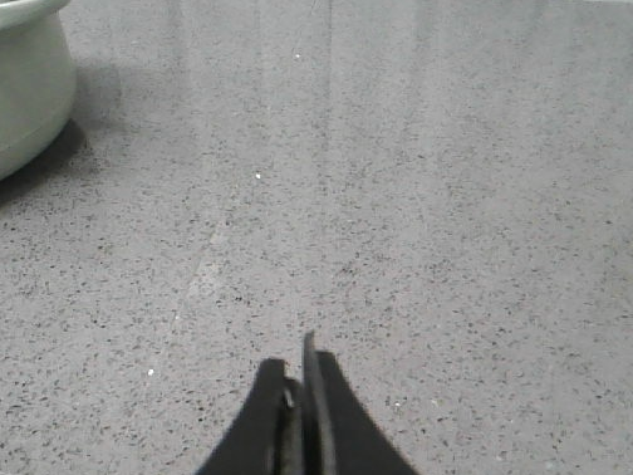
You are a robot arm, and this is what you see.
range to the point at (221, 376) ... 0.290 m
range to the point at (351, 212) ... 0.391 m
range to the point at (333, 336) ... 0.311 m
